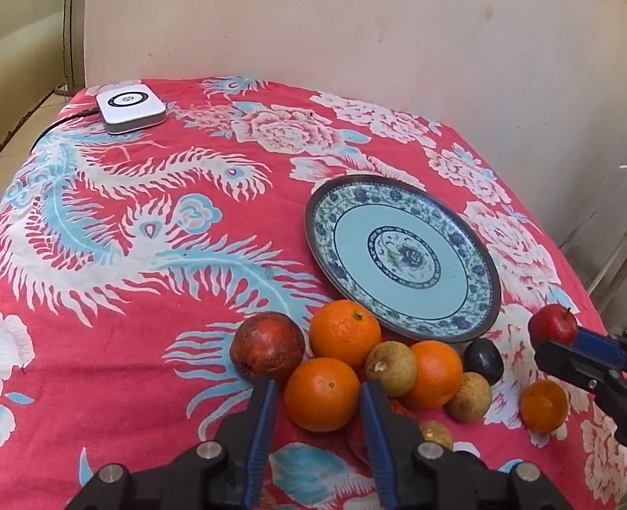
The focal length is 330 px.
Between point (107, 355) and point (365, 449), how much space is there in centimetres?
12.5

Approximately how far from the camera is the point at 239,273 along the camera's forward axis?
0.18 meters

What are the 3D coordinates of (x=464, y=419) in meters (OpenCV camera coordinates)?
(0.078, 0.081, 0.140)

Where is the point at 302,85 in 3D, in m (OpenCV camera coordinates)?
(-0.015, -0.232, 0.407)

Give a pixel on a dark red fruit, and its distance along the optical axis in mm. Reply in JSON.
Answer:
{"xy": [266, 344], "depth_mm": 126}

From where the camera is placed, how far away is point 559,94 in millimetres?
472

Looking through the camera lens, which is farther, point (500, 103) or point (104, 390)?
point (500, 103)

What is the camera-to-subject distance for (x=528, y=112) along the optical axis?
1.647 feet

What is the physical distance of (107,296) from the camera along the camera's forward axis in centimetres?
14.8

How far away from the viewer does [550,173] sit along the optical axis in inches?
25.42

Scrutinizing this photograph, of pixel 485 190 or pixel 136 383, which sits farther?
pixel 485 190

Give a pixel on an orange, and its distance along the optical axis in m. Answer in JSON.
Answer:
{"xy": [322, 393], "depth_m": 0.115}

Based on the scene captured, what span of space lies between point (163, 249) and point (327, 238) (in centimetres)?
10.0

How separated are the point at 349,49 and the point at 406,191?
0.830 ft

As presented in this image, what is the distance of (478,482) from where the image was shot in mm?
61

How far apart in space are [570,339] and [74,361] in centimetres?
26.0

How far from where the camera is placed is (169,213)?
197 mm

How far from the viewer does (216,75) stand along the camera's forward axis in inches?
14.34

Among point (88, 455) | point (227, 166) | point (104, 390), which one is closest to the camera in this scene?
point (88, 455)
